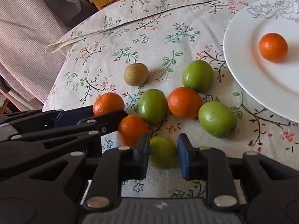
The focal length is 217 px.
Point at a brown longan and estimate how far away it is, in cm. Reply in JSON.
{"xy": [136, 74], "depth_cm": 24.0}
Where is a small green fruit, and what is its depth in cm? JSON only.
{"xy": [163, 151], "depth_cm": 13.6}
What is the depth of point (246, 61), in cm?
20.2
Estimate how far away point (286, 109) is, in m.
0.152
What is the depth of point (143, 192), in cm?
17.0
